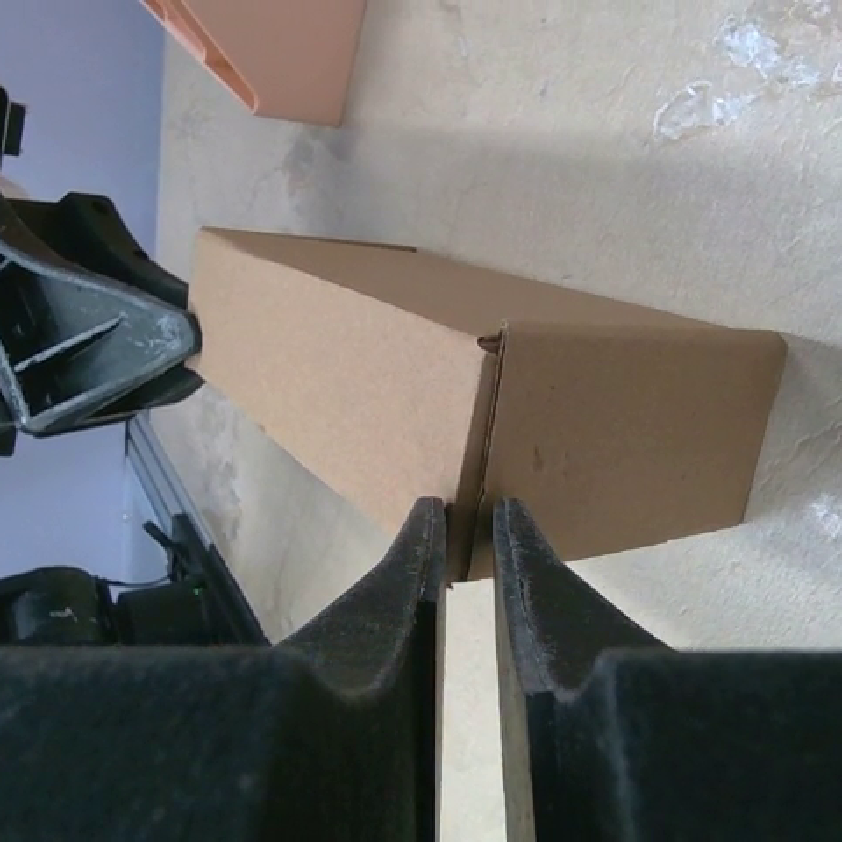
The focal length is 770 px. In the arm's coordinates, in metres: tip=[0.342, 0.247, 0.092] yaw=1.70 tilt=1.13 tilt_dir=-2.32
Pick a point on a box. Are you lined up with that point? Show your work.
Box: pixel (465, 385)
Going straight down, the gripper lands at: (628, 485)
Error right in the picture ~ 0.006 m, ignoring height (the point only appears left of the landing spot because of the viewpoint)
Error up in the picture ~ 0.025 m
Picture right, in the arm's axes = (cos(yaw), sin(yaw)) = (cos(1.70), sin(1.70)) = (-0.129, 0.992)
Picture up, in the arm's axes = (-sin(yaw), cos(yaw)) = (-0.992, -0.129)
Move = error right * picture right + error up * picture up = 0.006 * (-0.129, 0.992) + 0.025 * (-0.992, -0.129) = (-0.026, 0.003) m
Target = tip + move = (0.342, 0.247) + (-0.026, 0.003) = (0.316, 0.250) m
Length of the move = sqrt((-0.026)**2 + 0.003**2) = 0.026 m
Lined up (within 0.02 m)? 0.026 >= 0.02, so no
